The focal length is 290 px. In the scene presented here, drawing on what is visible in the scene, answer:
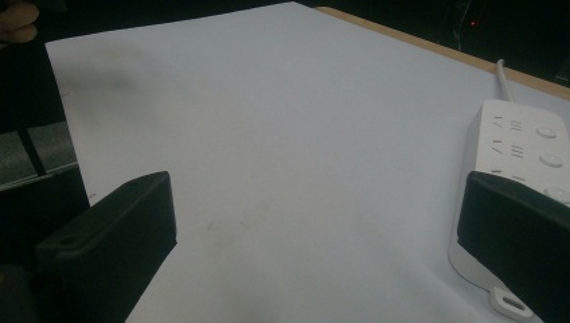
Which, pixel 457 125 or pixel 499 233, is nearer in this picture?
pixel 499 233

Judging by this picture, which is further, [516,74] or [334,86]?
[516,74]

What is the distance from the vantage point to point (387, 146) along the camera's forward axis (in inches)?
11.19

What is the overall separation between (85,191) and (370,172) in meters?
0.244

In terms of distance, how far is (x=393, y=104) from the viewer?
34.3 centimetres

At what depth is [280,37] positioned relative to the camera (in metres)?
0.507

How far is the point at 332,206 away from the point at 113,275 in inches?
7.14

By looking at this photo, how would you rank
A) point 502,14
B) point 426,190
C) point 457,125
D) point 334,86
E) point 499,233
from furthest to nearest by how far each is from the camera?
1. point 502,14
2. point 334,86
3. point 457,125
4. point 426,190
5. point 499,233

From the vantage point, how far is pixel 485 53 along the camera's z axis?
1573mm

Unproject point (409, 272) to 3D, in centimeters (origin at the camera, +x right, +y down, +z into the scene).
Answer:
(8.0, 7.2, 18.7)

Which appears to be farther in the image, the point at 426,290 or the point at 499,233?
the point at 426,290

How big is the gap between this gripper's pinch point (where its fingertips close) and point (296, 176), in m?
0.139

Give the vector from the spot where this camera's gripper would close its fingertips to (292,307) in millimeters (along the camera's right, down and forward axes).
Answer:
(-4, 79, 58)

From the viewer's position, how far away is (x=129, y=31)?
0.512 meters

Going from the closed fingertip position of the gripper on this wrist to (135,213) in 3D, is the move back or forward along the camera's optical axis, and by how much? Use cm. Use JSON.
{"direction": "back", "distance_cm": 4.2}

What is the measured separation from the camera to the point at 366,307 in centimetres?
17.1

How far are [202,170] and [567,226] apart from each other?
0.772 ft

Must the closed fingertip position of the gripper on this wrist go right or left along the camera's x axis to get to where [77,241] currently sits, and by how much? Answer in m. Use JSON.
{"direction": "left", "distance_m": 0.049}

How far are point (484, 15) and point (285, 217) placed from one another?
6.317 ft

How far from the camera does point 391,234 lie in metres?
0.208

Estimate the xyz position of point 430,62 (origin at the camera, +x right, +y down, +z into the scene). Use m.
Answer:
(0.218, -0.147, 0.433)

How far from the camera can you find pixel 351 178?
0.251 m

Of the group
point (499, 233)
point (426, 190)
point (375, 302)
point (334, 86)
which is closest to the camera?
point (499, 233)

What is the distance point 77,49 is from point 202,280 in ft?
1.492

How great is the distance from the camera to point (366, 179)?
0.818ft

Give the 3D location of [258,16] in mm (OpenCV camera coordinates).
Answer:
(-52, -294, 593)

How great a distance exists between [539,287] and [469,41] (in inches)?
78.23
